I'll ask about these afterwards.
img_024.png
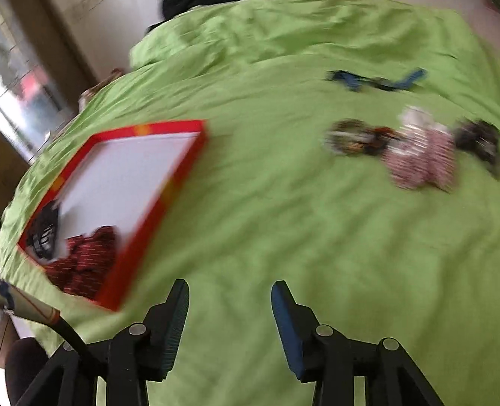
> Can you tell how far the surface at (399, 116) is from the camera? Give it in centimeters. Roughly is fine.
28 centimeters
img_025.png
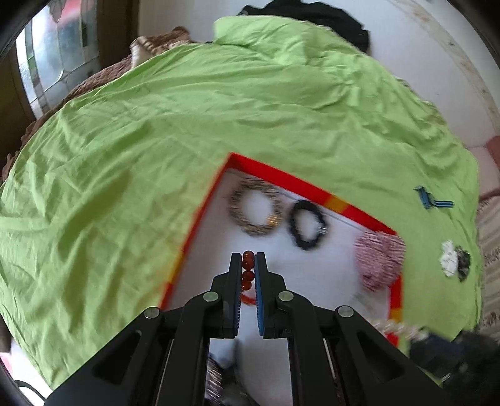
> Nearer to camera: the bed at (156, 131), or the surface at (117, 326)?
the surface at (117, 326)
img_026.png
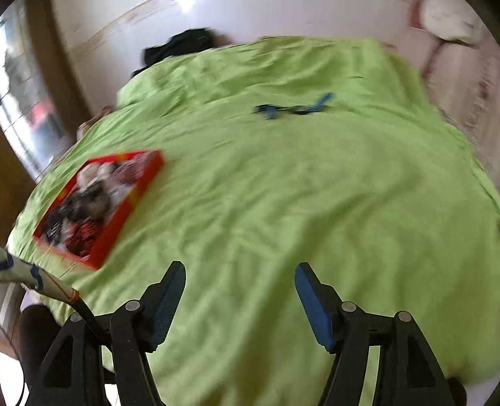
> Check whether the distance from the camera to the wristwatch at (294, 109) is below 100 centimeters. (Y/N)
Y
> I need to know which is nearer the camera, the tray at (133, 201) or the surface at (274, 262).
the surface at (274, 262)
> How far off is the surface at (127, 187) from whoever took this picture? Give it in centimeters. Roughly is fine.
34 centimeters
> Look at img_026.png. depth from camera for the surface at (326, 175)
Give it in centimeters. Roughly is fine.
30 centimeters
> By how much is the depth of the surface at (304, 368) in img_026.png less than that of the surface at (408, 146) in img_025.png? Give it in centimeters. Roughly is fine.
25 centimeters
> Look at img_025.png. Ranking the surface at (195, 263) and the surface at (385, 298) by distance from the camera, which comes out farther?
the surface at (385, 298)
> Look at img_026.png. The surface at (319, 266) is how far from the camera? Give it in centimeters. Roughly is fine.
20 centimeters
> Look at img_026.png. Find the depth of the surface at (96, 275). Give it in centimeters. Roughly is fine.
21 centimeters
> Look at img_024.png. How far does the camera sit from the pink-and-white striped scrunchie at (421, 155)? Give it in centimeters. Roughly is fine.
19 centimeters
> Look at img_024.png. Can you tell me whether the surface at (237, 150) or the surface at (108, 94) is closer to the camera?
the surface at (237, 150)
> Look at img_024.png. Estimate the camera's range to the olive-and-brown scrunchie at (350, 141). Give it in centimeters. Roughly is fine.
25 centimeters
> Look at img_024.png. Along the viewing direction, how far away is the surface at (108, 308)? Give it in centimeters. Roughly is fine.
16 centimeters
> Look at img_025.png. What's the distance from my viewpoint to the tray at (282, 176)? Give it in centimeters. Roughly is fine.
20 centimeters
